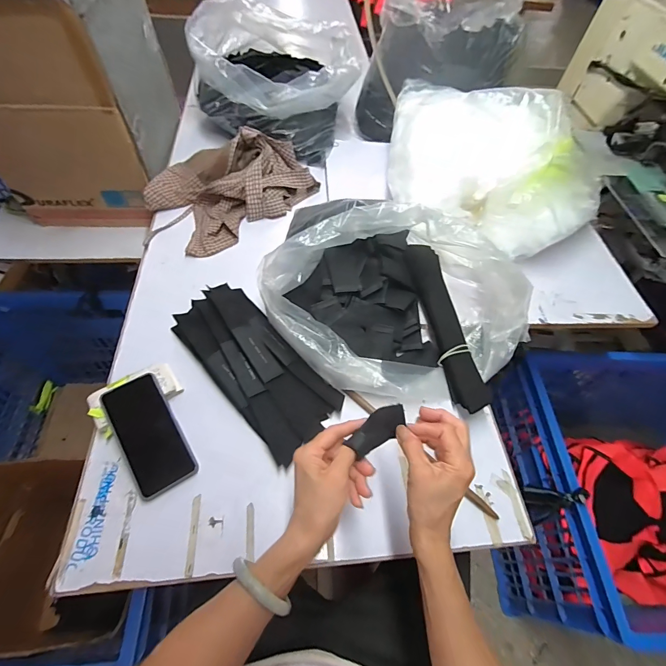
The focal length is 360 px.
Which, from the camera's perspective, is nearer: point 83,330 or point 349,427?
point 349,427

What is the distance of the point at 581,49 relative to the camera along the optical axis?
981 millimetres

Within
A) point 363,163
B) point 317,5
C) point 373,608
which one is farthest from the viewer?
point 317,5

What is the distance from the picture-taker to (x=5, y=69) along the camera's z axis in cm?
58.9

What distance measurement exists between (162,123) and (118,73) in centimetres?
21.7

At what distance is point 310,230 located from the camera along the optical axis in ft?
1.816

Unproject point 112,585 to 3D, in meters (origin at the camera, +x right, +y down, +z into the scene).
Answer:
(-0.264, 0.302, 0.427)

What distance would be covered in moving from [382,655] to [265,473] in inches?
11.53

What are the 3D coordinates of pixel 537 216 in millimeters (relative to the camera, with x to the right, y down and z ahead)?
(391, -223, 684)

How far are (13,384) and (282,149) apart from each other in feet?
3.484

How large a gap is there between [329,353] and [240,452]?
19.3 centimetres

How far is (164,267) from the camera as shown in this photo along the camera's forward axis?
711 mm

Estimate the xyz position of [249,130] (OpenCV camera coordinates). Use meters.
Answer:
(-0.181, -0.440, 0.778)

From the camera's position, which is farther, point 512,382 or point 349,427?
point 512,382

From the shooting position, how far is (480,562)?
1.117m

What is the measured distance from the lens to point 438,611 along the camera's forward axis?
1.087ft

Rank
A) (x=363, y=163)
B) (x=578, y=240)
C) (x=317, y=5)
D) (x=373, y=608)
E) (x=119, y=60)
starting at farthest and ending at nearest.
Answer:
1. (x=317, y=5)
2. (x=363, y=163)
3. (x=578, y=240)
4. (x=119, y=60)
5. (x=373, y=608)

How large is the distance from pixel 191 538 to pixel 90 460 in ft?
0.597

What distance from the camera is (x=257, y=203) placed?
2.537ft

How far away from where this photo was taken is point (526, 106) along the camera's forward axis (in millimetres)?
662

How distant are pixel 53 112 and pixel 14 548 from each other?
0.960m

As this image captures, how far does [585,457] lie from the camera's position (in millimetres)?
1026

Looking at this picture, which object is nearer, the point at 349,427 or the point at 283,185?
the point at 349,427
